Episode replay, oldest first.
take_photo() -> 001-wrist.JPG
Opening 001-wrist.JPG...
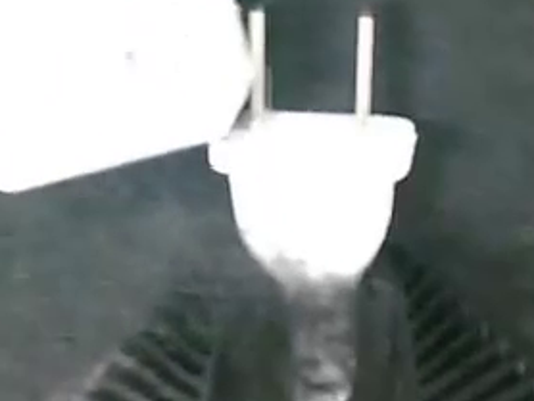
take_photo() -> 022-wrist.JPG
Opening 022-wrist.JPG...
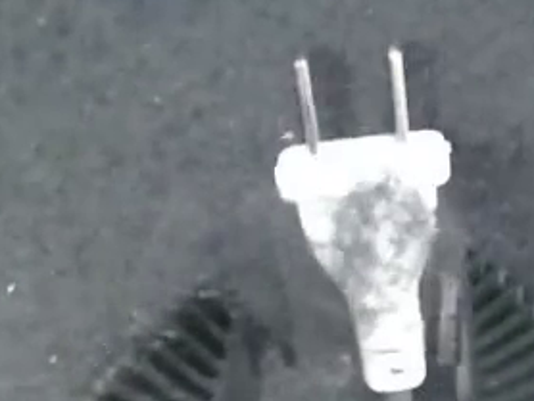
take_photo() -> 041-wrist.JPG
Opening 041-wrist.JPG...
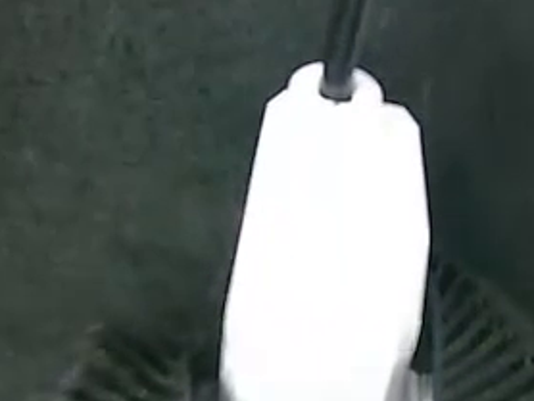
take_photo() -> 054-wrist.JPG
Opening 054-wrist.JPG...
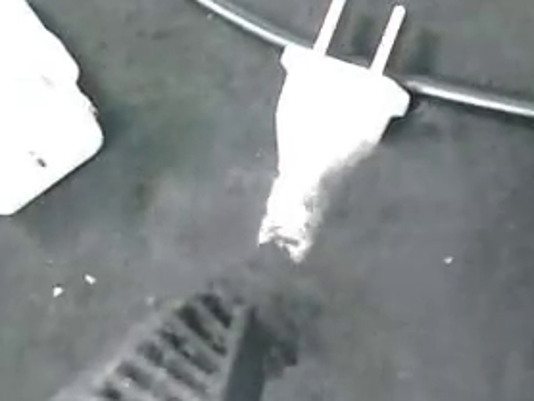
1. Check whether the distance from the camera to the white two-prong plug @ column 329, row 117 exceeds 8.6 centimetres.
yes
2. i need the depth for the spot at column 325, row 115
16.7 centimetres
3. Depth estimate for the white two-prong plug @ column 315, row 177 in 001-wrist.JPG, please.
10.7 centimetres
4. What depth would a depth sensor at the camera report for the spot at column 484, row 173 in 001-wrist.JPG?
11.4 centimetres
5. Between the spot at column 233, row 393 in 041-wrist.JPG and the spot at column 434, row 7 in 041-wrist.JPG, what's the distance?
6.2 centimetres
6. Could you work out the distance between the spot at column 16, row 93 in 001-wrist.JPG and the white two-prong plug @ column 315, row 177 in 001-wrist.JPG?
3.5 centimetres
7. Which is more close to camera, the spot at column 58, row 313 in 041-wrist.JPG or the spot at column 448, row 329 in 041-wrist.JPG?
the spot at column 448, row 329 in 041-wrist.JPG
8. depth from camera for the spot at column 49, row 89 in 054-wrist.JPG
17.1 centimetres
